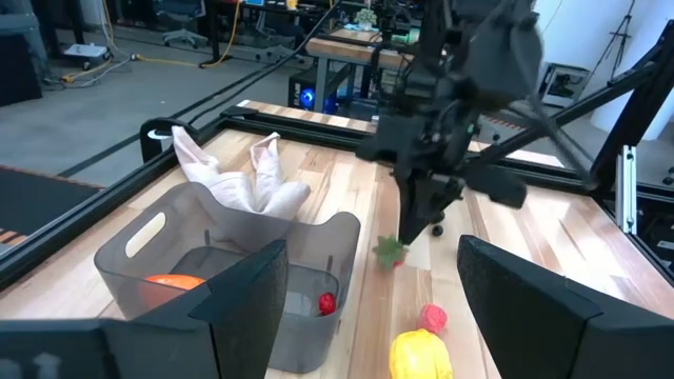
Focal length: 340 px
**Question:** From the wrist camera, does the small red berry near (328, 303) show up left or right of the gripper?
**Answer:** left

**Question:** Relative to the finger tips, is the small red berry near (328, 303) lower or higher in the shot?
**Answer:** lower

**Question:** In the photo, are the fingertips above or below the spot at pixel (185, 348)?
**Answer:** above

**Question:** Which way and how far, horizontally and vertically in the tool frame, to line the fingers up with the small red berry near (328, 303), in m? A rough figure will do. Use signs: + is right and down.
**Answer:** [-0.02, 0.15]

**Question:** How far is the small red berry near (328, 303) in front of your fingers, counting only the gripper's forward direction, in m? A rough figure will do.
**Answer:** 0.17

